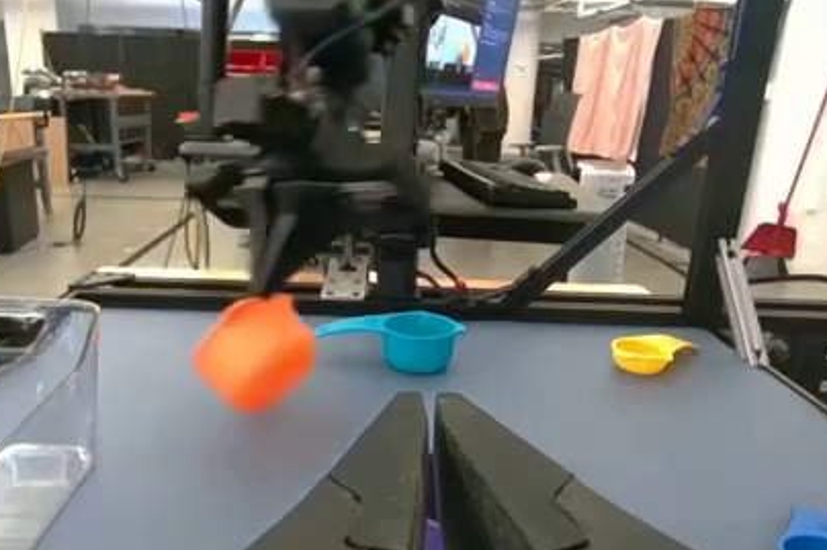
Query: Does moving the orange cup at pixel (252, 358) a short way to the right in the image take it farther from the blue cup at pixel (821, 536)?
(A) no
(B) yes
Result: A
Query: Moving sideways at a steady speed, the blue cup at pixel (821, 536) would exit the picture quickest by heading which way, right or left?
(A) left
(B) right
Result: B
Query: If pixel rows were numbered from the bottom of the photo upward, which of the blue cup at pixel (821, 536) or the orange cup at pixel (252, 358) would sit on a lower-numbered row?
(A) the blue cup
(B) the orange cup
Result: A
